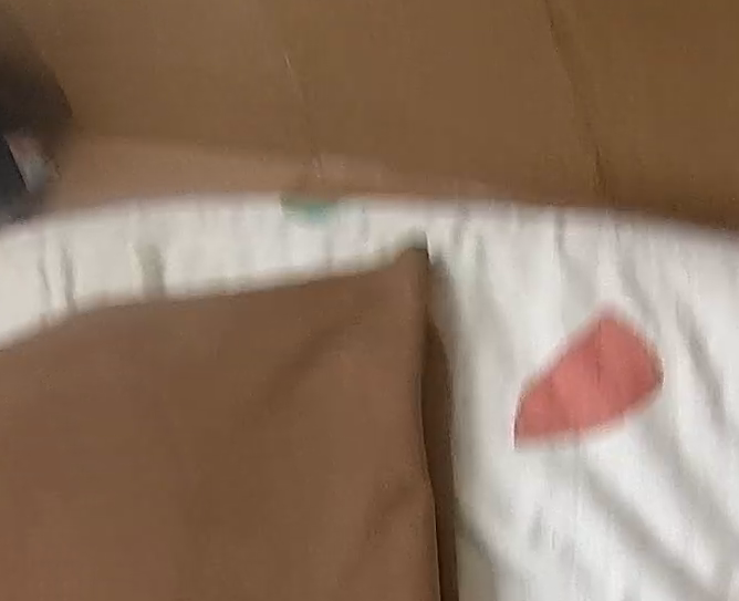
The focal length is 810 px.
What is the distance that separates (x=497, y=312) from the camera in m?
0.430

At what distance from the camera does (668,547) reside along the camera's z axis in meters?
0.308

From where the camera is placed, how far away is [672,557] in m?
0.305

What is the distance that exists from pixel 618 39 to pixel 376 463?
9.26 inches

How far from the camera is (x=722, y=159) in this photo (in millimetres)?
398

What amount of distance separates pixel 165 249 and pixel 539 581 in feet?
1.152

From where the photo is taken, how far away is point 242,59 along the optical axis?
585mm

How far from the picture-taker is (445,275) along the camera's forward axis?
0.459 metres

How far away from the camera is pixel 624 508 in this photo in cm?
32.9

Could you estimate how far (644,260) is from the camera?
1.342 ft

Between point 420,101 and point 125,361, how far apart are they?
24.2 cm

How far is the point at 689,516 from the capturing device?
1.027 feet

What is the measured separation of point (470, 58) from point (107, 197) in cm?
36.2

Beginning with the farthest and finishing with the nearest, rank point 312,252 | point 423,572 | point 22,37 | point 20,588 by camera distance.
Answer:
1. point 22,37
2. point 312,252
3. point 20,588
4. point 423,572

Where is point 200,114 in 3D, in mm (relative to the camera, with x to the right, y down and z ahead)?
(-139, -158, 662)

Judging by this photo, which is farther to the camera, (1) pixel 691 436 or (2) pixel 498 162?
(2) pixel 498 162

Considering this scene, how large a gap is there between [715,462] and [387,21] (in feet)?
1.032

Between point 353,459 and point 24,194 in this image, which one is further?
point 24,194

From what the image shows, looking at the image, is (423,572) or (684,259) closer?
(423,572)

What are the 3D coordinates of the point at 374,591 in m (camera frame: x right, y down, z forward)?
(0.002, 0.117, 0.315)

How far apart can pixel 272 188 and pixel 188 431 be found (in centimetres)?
24.7

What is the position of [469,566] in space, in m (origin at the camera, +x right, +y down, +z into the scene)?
(0.044, 0.115, 0.341)

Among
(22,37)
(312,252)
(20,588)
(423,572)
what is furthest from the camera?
(22,37)
